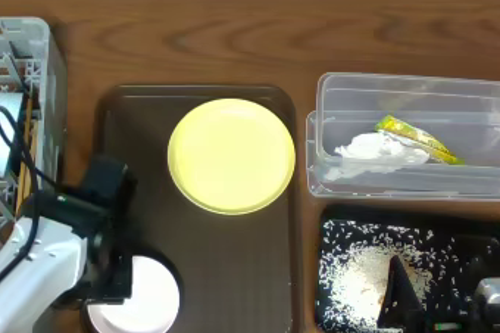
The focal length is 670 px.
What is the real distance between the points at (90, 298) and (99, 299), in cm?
1.1
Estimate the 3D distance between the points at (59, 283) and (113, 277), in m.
0.206
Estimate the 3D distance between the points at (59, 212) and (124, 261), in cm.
19.5
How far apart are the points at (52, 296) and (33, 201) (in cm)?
9.4
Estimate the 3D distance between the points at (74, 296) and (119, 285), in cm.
5.4
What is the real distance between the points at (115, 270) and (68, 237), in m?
0.212
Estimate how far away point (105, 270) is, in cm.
73.2
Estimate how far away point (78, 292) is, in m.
0.776
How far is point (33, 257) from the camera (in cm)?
55.1
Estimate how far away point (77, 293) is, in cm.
77.7
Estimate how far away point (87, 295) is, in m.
0.777
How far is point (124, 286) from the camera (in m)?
0.781
